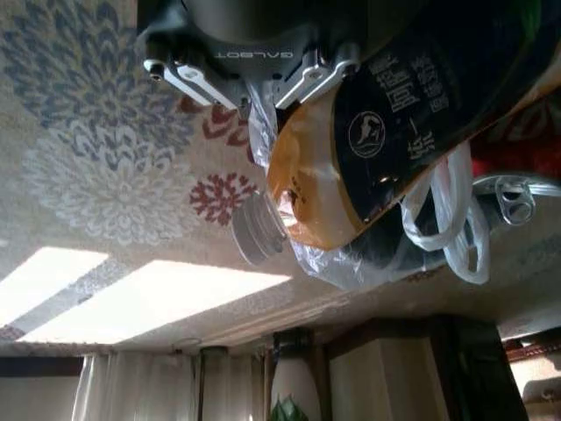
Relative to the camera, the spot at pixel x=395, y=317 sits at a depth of 1.8 m.
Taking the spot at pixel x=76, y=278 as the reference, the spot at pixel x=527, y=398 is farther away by 1.6 m.
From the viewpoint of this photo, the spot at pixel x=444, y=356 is 1.8 m away.
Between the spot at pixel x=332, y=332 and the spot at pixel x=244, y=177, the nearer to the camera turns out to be the spot at pixel x=244, y=177.
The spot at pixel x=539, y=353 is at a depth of 2.6 m.
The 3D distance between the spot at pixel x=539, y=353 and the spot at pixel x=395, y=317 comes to 1.9 m.
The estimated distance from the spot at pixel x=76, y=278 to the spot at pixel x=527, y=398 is 3.7 m.
